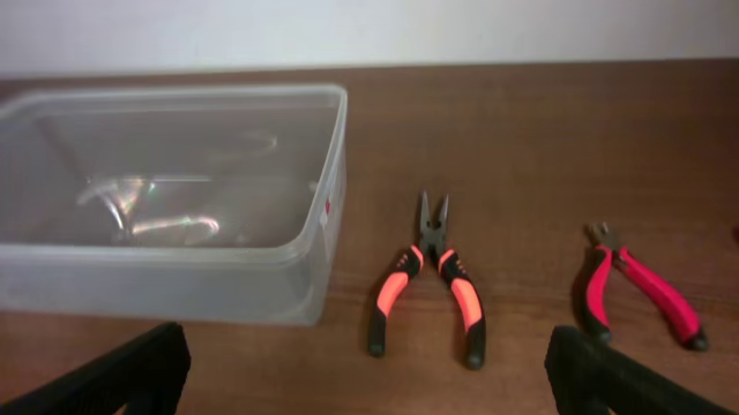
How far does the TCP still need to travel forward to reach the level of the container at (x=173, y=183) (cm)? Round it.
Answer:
Estimated 30 centimetres.
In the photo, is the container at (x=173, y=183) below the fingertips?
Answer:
No.
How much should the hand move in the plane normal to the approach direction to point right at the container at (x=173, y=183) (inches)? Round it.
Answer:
Move 8 inches left and 3 inches down.
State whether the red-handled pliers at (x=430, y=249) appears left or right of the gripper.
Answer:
Right!
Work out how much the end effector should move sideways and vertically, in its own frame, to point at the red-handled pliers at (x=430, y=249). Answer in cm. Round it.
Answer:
It's 5 centimetres right and 9 centimetres down.
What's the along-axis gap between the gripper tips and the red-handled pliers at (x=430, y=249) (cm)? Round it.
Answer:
It's 19 centimetres.
